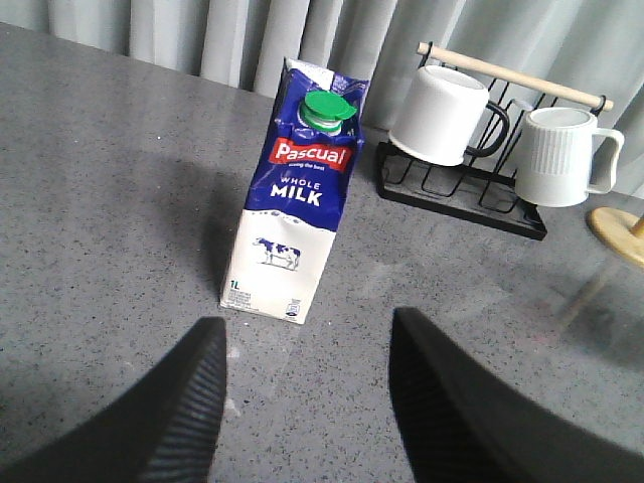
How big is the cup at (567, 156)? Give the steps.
Physical size ≈ 11.4 cm
Edge pixels: (557, 206), (577, 109)
Size in pixels = √((577 − 557)² + (206 − 109)²) = 99 px
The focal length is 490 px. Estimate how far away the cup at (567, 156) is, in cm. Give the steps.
Depth = focal length × physical size ÷ size in pixels = 490 × 11.4 ÷ 99 = 56.4 cm
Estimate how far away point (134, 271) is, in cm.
42.2
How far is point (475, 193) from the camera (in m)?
0.70
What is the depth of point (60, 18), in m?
0.70
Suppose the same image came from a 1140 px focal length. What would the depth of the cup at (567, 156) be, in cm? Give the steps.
Depth = focal length × physical size ÷ size in pixels = 1140 × 11.4 ÷ 99 = 131.3 cm
